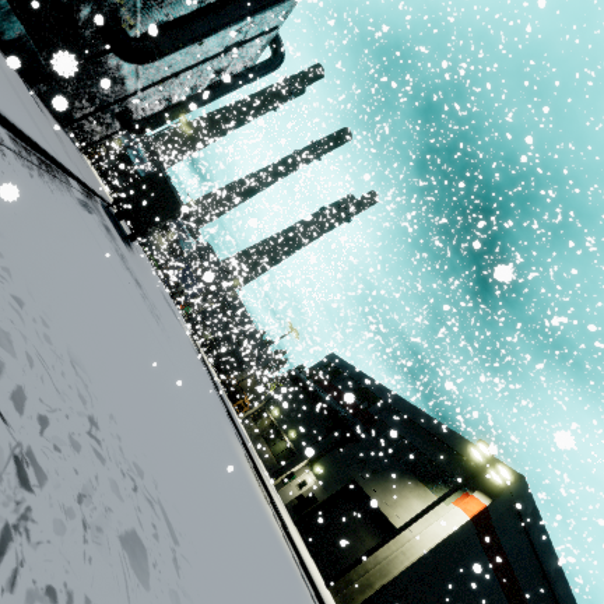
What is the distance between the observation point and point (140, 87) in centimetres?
2567

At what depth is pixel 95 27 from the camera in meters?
15.8

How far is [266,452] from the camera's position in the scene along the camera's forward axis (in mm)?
34831

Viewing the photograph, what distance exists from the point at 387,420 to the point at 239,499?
22.8 meters

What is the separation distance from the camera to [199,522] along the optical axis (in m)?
5.54

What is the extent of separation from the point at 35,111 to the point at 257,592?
46.5 ft

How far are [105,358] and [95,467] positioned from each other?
95.0 inches

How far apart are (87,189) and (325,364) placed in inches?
1146

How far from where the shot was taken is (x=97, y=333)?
5.82m

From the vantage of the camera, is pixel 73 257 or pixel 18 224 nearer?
pixel 18 224

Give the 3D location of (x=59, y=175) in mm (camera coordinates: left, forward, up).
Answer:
(6493, 11359, 3373)

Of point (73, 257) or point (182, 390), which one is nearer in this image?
point (73, 257)

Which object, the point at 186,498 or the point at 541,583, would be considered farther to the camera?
the point at 541,583

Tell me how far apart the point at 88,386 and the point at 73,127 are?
26967mm

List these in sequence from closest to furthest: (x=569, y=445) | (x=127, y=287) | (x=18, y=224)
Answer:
(x=569, y=445) → (x=18, y=224) → (x=127, y=287)

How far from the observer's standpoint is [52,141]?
41.7ft

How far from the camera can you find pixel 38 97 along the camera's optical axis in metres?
19.1

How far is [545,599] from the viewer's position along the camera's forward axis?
83.6 ft

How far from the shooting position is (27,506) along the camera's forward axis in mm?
2177

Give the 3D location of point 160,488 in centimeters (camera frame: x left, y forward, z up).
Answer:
(150, 464, -195)

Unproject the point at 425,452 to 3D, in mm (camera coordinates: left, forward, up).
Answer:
(-7271, 27763, -8974)

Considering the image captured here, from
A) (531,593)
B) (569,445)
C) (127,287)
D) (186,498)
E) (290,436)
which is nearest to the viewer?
(569,445)

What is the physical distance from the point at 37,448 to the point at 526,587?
29426 millimetres
